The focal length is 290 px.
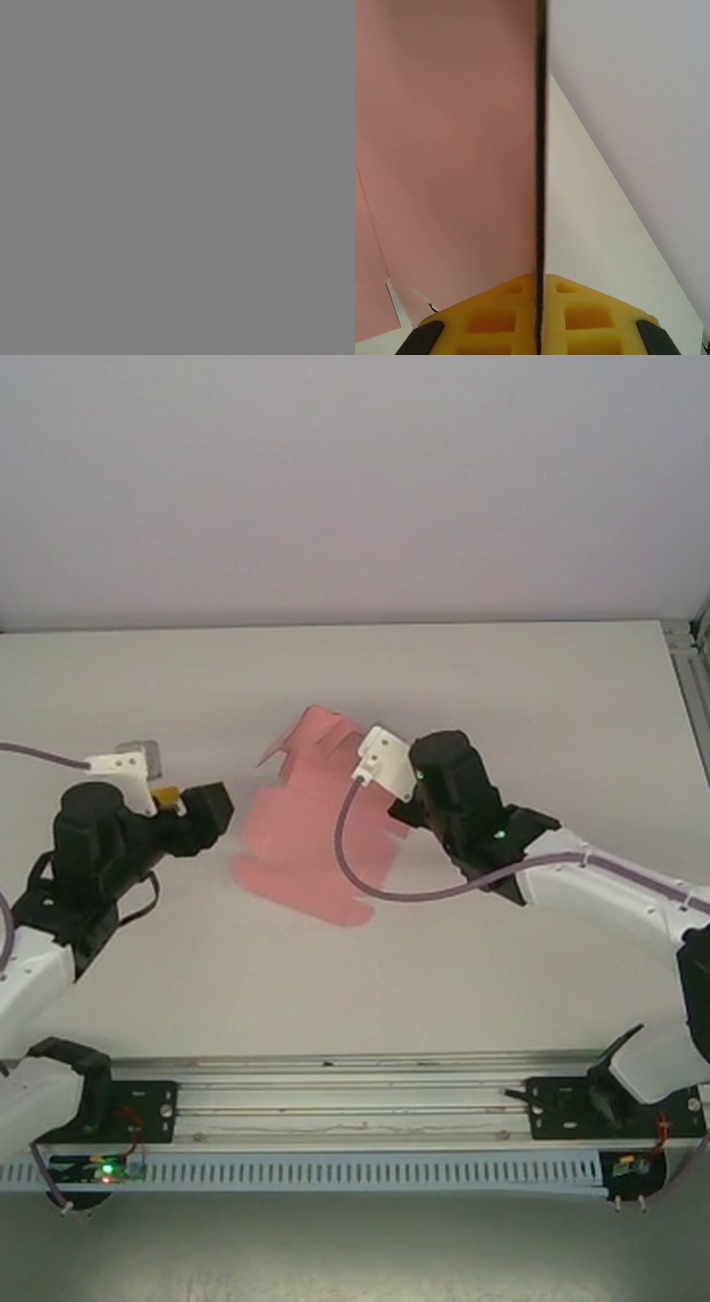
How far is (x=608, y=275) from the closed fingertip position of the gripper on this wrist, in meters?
0.344

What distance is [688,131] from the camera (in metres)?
0.435

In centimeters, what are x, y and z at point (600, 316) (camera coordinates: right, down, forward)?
(1.6, 3.3, 6.9)

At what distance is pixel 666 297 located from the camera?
0.491 m

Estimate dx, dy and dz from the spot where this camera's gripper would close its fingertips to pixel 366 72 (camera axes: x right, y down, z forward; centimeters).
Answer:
(-5.9, -7.2, 0.5)

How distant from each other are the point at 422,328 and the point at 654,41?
1.490 feet

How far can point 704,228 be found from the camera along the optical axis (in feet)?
1.625

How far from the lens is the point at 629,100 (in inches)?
18.19

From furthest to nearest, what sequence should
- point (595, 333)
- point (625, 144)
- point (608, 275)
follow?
point (625, 144) → point (608, 275) → point (595, 333)

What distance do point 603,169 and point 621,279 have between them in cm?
17.6

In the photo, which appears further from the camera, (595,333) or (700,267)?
(700,267)

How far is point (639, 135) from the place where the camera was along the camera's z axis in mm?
481

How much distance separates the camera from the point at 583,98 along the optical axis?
50.3 cm

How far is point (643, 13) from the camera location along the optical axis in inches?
15.55

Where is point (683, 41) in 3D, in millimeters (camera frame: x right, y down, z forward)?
(204, -185, 385)

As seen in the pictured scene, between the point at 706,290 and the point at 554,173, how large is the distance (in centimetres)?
41.0

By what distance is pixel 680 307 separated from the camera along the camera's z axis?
514 millimetres

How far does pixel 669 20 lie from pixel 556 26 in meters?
0.176

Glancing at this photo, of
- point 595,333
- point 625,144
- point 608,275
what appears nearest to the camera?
point 595,333

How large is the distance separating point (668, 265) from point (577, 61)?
41.3 centimetres

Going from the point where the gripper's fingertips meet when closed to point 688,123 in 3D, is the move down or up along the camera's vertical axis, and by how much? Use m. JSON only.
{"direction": "up", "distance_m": 0.117}

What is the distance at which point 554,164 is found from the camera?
15.89 inches

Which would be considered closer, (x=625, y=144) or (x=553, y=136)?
(x=553, y=136)

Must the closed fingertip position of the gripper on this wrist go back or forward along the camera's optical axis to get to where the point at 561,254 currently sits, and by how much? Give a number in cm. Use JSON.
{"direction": "forward", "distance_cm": 26.2}

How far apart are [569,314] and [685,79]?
16.96 inches

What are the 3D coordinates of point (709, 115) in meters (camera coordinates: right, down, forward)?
(0.254, -0.089, 0.410)

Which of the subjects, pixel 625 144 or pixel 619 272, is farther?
pixel 625 144
